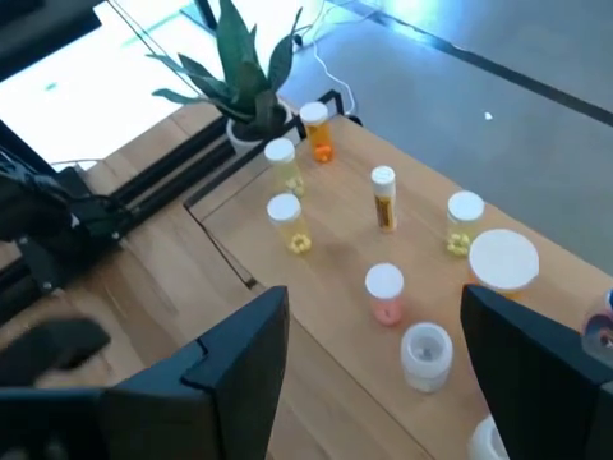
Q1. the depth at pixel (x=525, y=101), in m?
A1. 1.742 metres

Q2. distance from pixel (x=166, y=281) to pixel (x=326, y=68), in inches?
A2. 73.7 inches

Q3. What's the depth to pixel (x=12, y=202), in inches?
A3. 19.9 inches

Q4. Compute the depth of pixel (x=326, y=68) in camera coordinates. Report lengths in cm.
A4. 218.0 centimetres

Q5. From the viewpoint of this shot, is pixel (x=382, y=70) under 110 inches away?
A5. yes

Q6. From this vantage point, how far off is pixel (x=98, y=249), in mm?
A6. 614 millimetres

